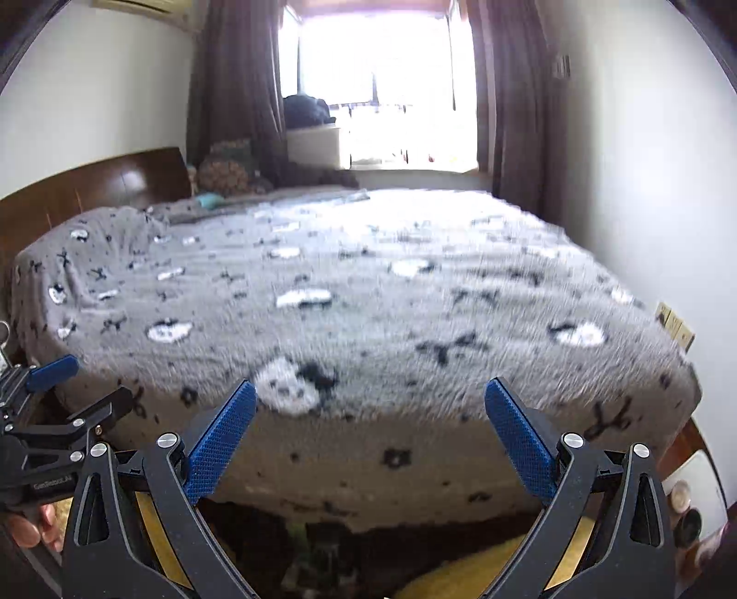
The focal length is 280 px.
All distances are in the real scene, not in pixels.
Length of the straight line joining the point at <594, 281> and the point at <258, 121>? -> ~1951 mm
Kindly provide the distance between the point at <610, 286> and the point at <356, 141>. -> ~2129 mm
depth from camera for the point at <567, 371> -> ~255 mm
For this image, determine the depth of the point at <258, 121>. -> ~1488 mm
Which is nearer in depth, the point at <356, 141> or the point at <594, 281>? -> the point at <594, 281>
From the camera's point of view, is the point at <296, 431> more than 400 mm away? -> no
